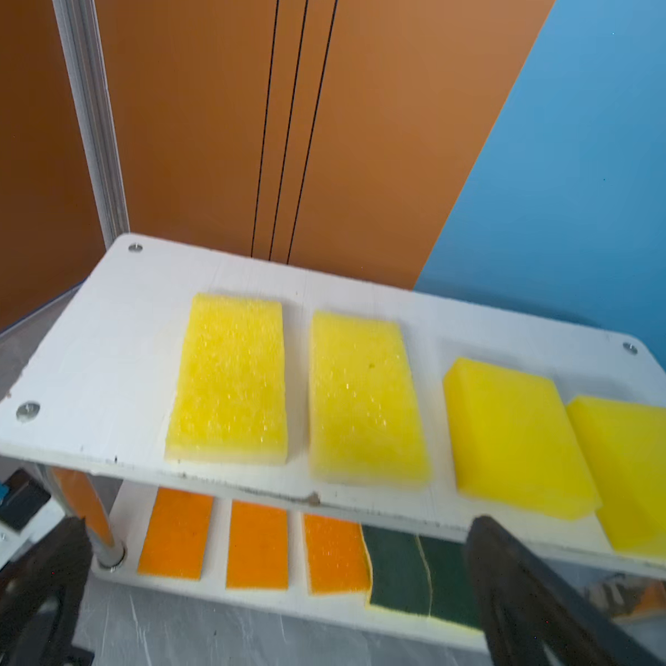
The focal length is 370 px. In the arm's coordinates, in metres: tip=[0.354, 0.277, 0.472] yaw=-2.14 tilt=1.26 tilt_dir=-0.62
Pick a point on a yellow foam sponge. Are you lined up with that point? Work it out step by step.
Yellow foam sponge: at (230, 417)
Where the gripper would land, going straight down: (253, 624)
Offset right in the picture ≈ -0.020 m
Offset up in the picture ≈ 0.086 m
Picture right, in the arm's axes = (cos(yaw), sin(yaw)) = (cos(-2.14), sin(-2.14)) = (-0.539, -0.842)
Picture up, in the arm's axes = (-sin(yaw), cos(yaw)) = (0.842, -0.539)
Move = offset right · picture right + offset up · picture up = -0.020 · (-0.539, -0.842) + 0.086 · (0.842, -0.539) = (0.083, -0.030) m
Target = tip + move = (0.354, 0.277) + (0.083, -0.030) = (0.437, 0.247) m
Distance to move = √(0.083² + (-0.030)²) = 0.088 m
Lined up (within 0.02 m)? 0.088 ≥ 0.02, so no
